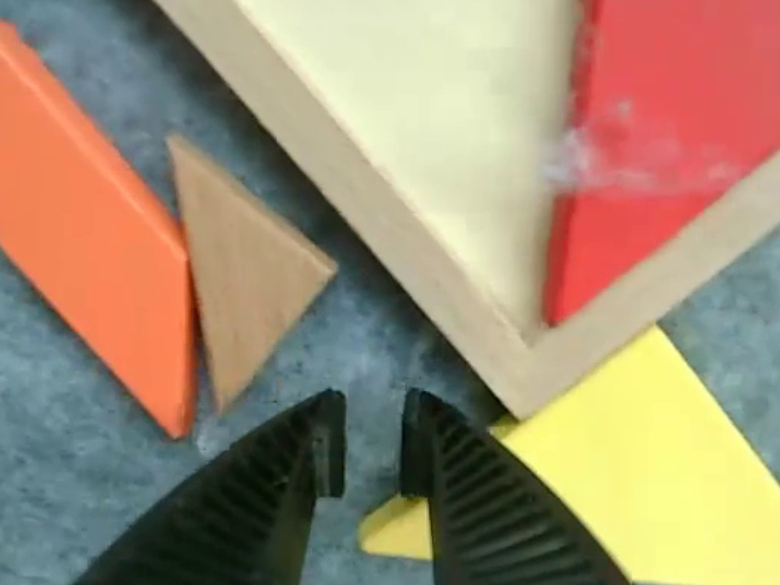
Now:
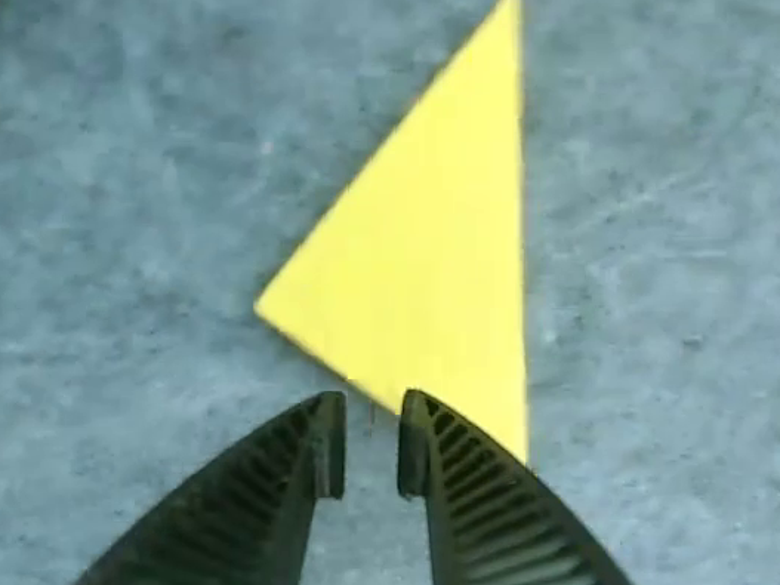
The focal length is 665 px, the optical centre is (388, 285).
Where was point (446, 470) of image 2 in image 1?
on the gripper
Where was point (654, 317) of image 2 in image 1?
out of view
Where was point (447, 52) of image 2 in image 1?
out of view
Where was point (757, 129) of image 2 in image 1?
out of view
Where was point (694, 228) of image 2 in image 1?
out of view
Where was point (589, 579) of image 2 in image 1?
on the gripper
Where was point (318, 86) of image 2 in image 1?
out of view
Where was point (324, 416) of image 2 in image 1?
on the gripper
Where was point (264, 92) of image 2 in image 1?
out of view
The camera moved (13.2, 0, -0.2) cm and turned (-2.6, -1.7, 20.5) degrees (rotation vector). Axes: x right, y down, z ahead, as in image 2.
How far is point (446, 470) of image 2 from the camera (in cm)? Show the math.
Match in image 1: it moves with the camera, so can't triangulate
Estimated depth: about 10.1 cm
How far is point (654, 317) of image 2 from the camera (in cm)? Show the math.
Match in image 1: out of view, so can't triangulate
Estimated depth: about 13.3 cm
